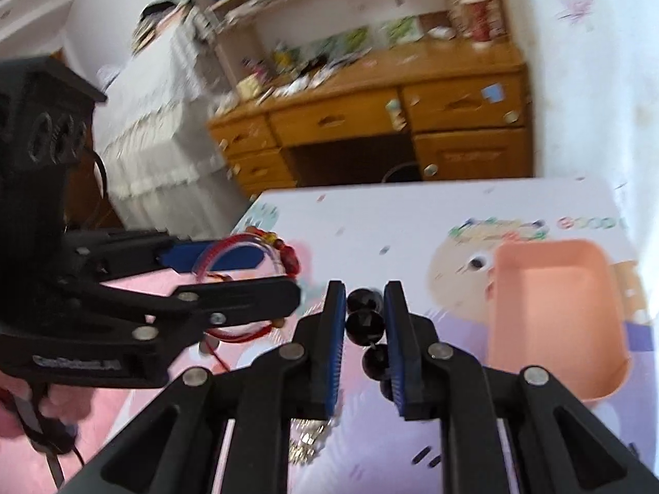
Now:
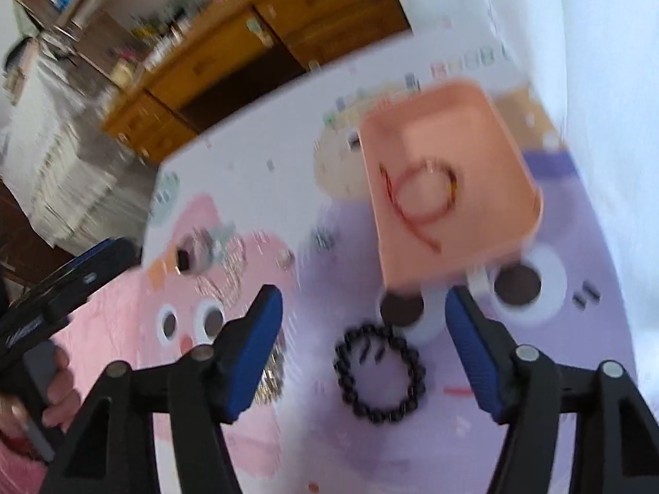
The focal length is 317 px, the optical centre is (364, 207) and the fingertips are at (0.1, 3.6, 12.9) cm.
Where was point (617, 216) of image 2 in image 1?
out of view
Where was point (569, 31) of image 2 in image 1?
out of view
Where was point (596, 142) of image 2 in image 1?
out of view
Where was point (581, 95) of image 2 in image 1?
out of view
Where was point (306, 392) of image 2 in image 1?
[341, 472]
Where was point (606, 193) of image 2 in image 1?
out of view
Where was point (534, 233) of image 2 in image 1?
[613, 392]
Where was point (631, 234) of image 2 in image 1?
out of view
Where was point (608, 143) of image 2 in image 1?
out of view
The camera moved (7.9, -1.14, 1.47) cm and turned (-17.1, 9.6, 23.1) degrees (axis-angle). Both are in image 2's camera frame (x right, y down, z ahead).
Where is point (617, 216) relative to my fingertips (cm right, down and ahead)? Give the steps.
Same point in image 1: out of view, so can't triangulate
Depth by eye: about 17.4 cm
Right of the camera: about 18.2 cm
Down from the camera: about 0.6 cm
From the fingertips = (right, down, depth) - fingertips = (18.2, 0.6, 17.4) - (0.1, 3.6, 12.9) = (18.1, -3.0, 4.5) cm
Would the fingertips close on that exact spot? no
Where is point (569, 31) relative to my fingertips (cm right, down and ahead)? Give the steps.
Same point in image 1: out of view, so can't triangulate
Depth by eye: about 13.0 cm
Right of the camera: about 11.5 cm
Down from the camera: about -9.9 cm
From the fingertips = (right, down, depth) - fingertips = (11.5, -9.9, 13.0) - (0.1, 3.6, 12.9) = (11.4, -13.5, 0.1) cm
Would the fingertips close on that exact spot? no
